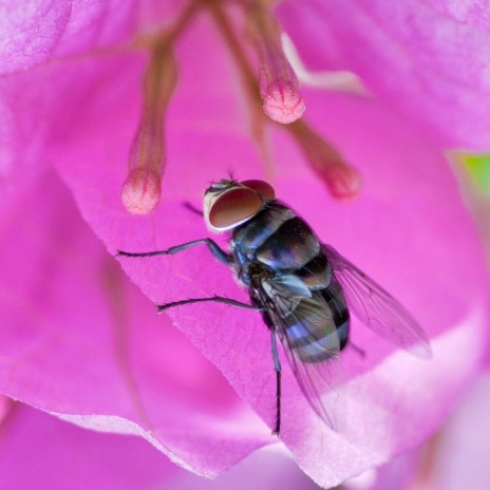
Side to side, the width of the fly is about 0.4 cm.
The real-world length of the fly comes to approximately 1.1 cm.
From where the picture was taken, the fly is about 6.4 cm away.
